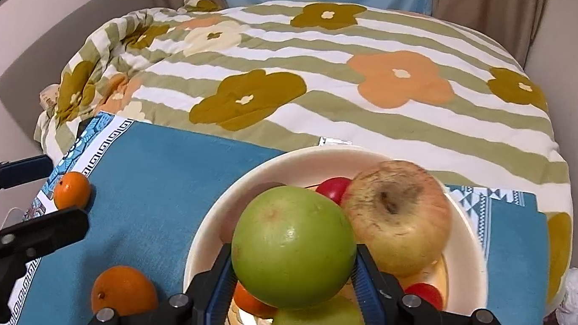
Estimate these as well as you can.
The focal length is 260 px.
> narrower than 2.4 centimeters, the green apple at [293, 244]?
no
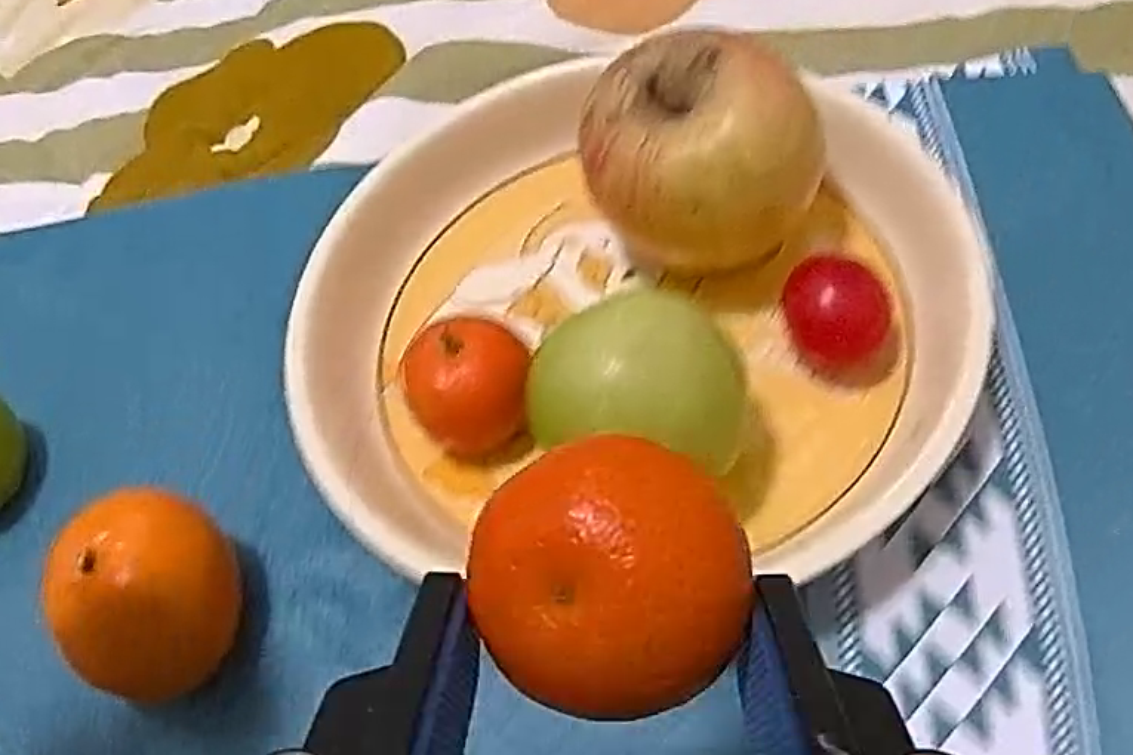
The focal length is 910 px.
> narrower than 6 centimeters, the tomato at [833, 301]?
yes
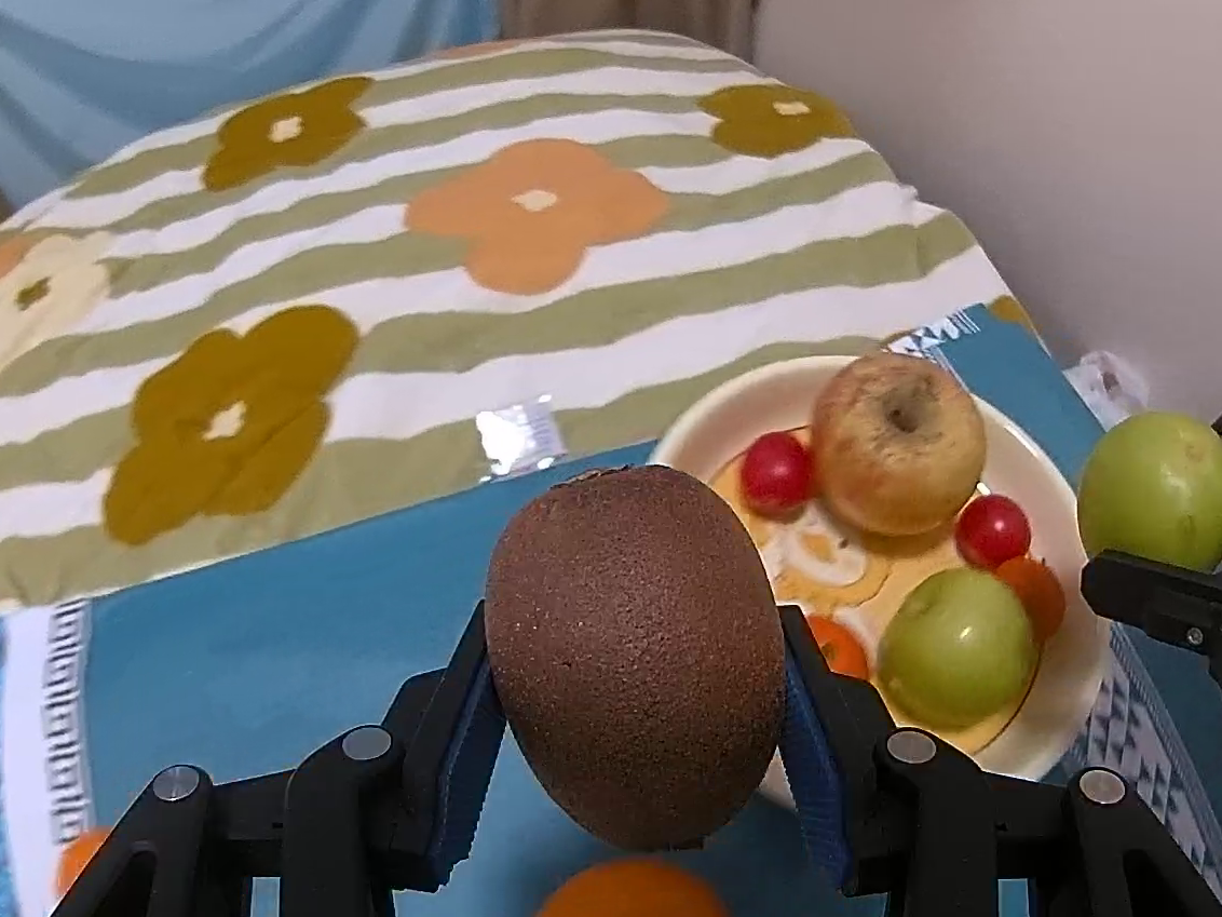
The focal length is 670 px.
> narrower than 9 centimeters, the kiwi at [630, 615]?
yes
